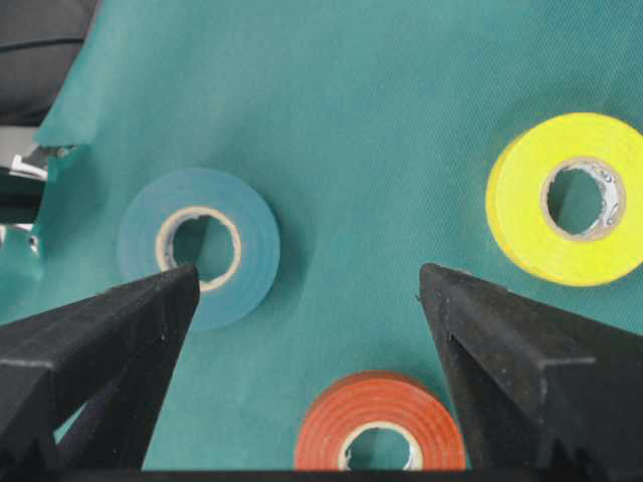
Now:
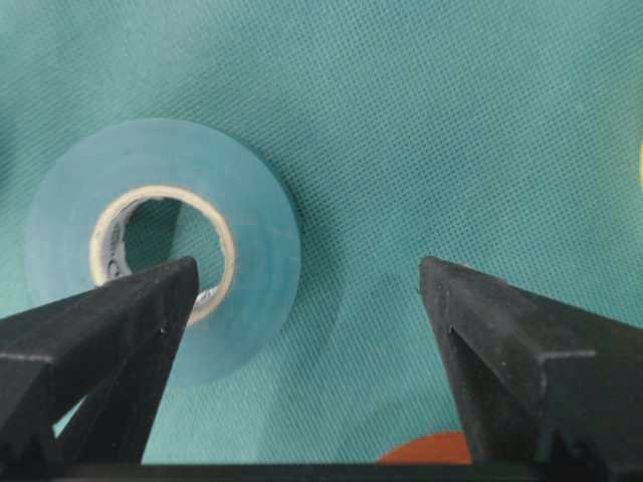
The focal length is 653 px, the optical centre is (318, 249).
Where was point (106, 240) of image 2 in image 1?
[165, 240]
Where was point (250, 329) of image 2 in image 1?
[248, 294]
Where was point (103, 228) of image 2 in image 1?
[164, 232]
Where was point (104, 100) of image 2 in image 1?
[166, 159]
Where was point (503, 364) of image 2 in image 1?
on the gripper
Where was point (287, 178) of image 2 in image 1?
[274, 207]
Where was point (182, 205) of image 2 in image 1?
[211, 219]
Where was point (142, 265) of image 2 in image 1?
[183, 258]
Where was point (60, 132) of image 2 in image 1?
[138, 176]
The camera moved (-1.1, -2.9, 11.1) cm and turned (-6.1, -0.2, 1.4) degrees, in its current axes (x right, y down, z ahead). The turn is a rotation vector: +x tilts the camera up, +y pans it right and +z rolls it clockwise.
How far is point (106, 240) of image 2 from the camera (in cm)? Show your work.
In image 1: (165, 240)
Lens distortion: small
With the camera's turn undone = (165, 240) rotated by (6.1, 0.2, -1.4) degrees = (165, 174)
Shift in y = 174 − 240 = -66 px
Pixels from centre = 174 − 249 = -75 px
Depth = (focal length × move down − pixels from centre × move ahead) ÷ shift = (653 × (-2.9) − (-75) × 11.1) ÷ (-66) = (-1893.7 − (-832.5)) ÷ (-66) = -1061.2 ÷ (-66) = 16.1 cm
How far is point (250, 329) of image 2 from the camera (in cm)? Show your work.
In image 1: (248, 294)
Lens distortion: small
With the camera's turn undone = (248, 294) rotated by (6.1, 0.2, -1.4) degrees = (251, 226)
Shift in y = 226 − 329 = -103 px
Pixels from centre = 226 − 249 = -23 px
Depth = (focal length × move down − pixels from centre × move ahead) ÷ shift = (653 × (-2.9) − (-23) × 11.1) ÷ (-103) = (-1893.7 − (-255.3)) ÷ (-103) = -1638.4 ÷ (-103) = 15.9 cm
